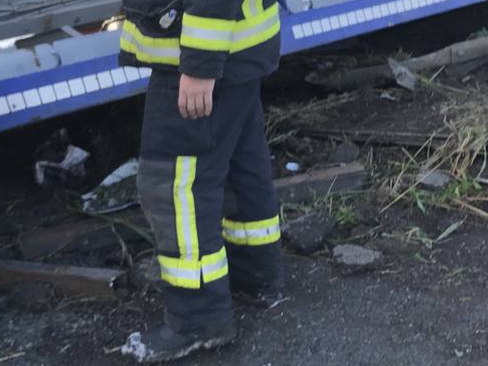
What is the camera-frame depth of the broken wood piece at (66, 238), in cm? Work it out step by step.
Edges: (19, 250), (106, 222)
Real size across the view: about 36.2 cm
Size in pixels = sqrt((106 - 19)^2 + (250 - 222)^2) = 91 px
Focal length: about 1080 px
Depth = focal length * real size / size in pixels = 1080 * 36.2 / 91 = 429.6 cm
